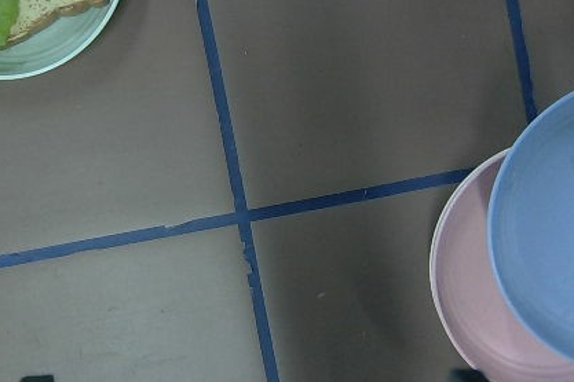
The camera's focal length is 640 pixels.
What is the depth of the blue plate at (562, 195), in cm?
47.9
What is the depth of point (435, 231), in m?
0.491
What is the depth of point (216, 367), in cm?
52.8
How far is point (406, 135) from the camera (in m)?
0.517
